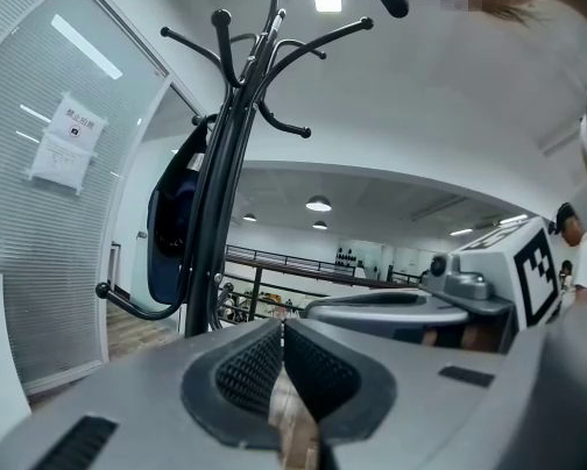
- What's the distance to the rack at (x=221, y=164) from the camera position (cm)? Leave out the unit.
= 20.2
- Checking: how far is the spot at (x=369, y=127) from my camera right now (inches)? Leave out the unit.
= 74.2
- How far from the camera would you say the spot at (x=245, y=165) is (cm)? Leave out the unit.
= 212.5
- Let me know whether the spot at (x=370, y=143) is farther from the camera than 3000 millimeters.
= No.
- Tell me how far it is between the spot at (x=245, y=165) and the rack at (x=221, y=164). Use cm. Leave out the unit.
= 215.5
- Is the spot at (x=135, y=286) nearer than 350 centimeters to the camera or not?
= Yes.
